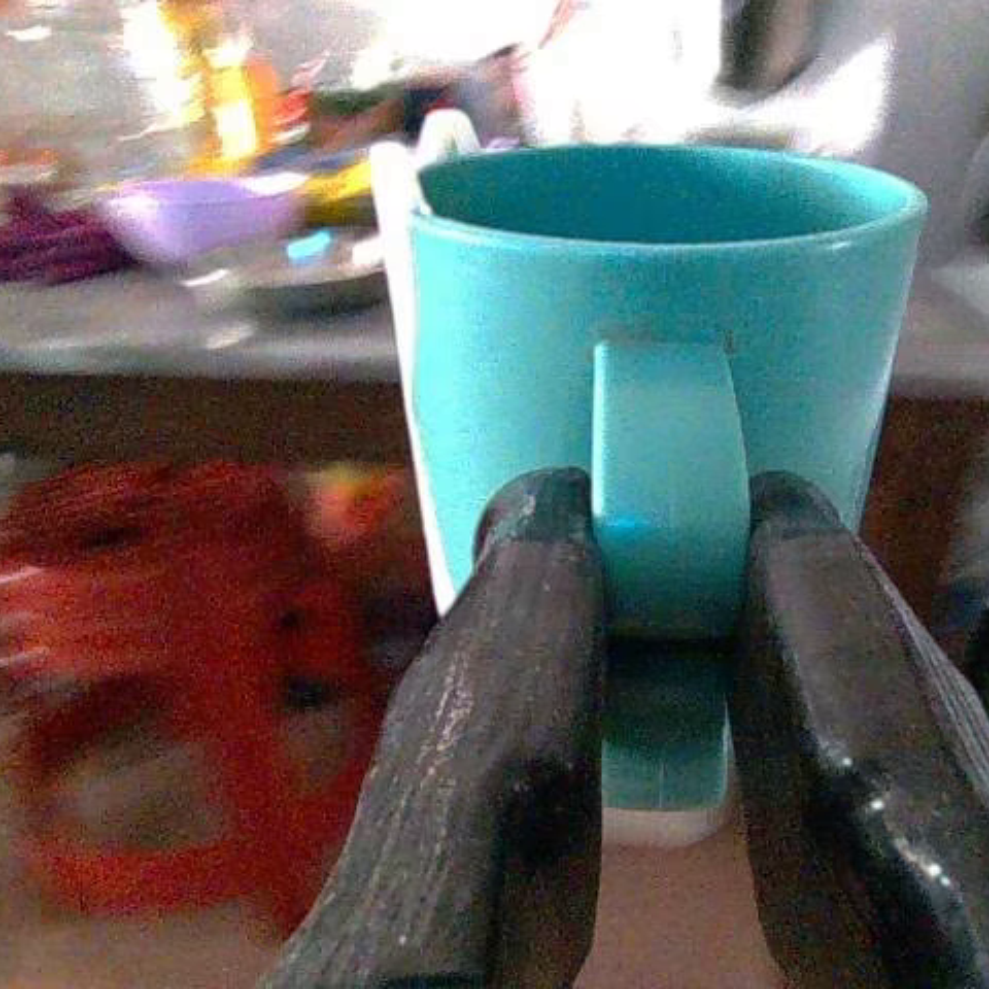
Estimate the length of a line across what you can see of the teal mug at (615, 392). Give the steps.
Actual size ≈ 6.9 cm
Edges: (406, 392), (884, 392)
Apparent size = 884 - 406 = 478 px
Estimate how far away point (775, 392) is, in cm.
10.2
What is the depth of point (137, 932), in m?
0.93
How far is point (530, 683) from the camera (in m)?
0.06
